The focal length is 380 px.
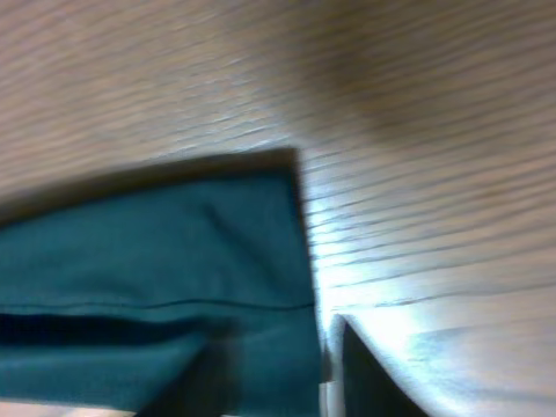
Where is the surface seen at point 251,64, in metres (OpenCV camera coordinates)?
(-0.010, -0.053, 0.139)

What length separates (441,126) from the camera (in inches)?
5.38

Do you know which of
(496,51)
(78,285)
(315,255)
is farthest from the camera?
(78,285)

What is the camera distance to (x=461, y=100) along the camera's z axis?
5.22 inches

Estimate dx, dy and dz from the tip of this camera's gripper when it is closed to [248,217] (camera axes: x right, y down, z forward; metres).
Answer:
(-0.014, -0.031, 0.064)

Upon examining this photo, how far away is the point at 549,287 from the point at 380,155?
0.296 ft

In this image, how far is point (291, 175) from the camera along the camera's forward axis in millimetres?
151

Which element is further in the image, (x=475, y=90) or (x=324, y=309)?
(x=324, y=309)

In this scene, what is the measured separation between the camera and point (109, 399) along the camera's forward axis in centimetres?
20.7

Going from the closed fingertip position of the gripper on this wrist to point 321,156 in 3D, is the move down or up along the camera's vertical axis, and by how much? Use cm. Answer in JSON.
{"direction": "up", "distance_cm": 5.5}

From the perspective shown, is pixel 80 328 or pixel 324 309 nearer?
pixel 324 309

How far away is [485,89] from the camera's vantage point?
130mm

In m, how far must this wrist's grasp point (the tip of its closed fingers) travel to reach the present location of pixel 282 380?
0.10

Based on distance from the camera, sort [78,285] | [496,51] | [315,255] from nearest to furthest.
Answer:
[496,51] → [315,255] → [78,285]

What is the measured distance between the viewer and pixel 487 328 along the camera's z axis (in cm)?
16.2

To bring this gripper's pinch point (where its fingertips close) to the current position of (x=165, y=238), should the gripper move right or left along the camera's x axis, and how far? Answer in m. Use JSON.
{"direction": "left", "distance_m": 0.052}

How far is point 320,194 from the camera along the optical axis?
0.15 meters

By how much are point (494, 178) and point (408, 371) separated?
9.7 cm

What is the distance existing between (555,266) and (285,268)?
0.11m

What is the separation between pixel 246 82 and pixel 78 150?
7.9 cm

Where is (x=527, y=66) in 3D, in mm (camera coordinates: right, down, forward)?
(86, -49, 126)

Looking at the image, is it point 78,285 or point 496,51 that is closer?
point 496,51

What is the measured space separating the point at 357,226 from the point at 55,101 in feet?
0.44

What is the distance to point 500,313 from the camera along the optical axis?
15.9cm

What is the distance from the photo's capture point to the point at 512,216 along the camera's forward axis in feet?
0.47

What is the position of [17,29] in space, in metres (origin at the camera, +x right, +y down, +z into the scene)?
(-0.102, -0.070, 0.147)

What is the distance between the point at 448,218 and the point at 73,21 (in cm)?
16.4
